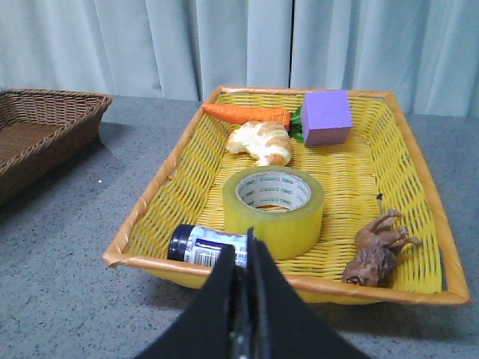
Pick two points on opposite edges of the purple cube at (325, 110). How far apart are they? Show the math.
True size ≈ 7.8 cm
Opposite edges: (324, 91), (328, 144)
Apparent size = √((328 - 324)² + (144 - 91)²) = 53 px
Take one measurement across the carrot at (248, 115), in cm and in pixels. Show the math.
True size ≈ 13.3 cm
Opposite edges: (203, 111), (289, 119)
Apparent size = √((289 - 203)² + (119 - 111)²) = 86 px
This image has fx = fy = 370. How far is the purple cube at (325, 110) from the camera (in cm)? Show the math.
Depth = focal length · true size / apparent size = 370 · 7.8 / 53 = 54.5 cm
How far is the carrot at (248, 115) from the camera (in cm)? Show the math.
Depth = focal length · true size / apparent size = 370 · 13.3 / 86 = 57.2 cm
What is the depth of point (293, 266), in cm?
37.4
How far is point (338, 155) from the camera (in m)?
0.540
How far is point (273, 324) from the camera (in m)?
0.071
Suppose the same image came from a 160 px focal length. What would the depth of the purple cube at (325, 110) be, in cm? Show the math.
Depth = focal length · true size / apparent size = 160 · 7.8 / 53 = 23.5 cm
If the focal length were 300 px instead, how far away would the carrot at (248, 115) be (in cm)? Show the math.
Depth = focal length · true size / apparent size = 300 · 13.3 / 86 = 46.4 cm
